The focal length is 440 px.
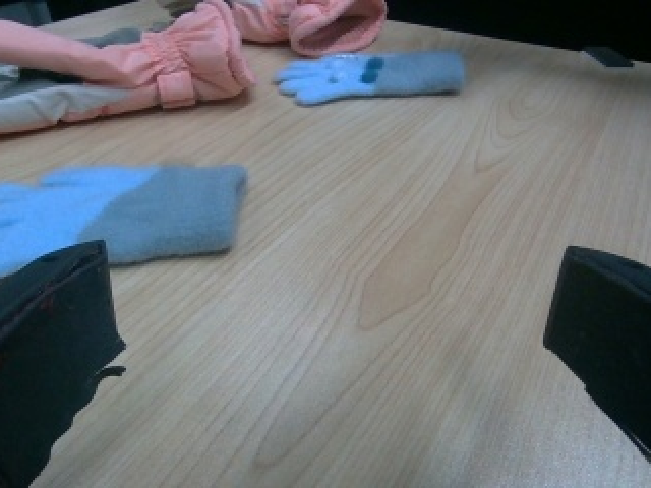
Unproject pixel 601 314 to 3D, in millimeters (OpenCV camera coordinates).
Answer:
(47, 12, 79)

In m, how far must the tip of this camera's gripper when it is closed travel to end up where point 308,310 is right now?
0.054

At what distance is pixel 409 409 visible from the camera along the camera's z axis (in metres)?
0.136

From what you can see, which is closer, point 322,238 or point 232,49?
point 322,238

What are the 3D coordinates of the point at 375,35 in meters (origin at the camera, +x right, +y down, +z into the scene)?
(0.044, -0.190, 0.406)

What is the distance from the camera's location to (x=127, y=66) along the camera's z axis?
25.8cm

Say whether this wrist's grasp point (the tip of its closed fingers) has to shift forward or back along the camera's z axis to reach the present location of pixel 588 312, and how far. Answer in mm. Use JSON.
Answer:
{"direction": "back", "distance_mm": 32}

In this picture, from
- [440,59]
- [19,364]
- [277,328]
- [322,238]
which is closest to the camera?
[19,364]

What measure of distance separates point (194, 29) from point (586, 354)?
286mm

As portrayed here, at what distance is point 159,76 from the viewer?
268 mm

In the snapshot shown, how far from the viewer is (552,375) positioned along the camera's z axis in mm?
149

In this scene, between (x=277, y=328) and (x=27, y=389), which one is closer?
(x=27, y=389)

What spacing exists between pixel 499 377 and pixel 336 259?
0.244ft

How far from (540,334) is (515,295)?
19 millimetres

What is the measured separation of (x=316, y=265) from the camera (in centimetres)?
18.3

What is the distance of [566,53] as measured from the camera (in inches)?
15.70

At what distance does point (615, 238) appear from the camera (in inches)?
8.03

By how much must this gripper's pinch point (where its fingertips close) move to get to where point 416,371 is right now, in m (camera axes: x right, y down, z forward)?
(0.029, 0.034, 0.033)

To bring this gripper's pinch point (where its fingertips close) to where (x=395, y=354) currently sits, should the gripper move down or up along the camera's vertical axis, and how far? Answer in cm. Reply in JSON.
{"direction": "down", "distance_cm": 3.0}

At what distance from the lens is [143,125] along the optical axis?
274 mm

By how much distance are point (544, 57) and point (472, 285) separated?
0.301 meters

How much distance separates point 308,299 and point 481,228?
90mm

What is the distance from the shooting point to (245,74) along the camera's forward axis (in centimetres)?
28.0

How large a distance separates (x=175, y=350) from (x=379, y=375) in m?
0.069

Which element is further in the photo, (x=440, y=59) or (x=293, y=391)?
(x=440, y=59)

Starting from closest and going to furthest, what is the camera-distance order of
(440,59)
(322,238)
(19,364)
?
1. (19,364)
2. (322,238)
3. (440,59)

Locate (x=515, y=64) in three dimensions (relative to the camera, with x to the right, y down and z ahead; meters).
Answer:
(0.155, -0.148, 0.375)
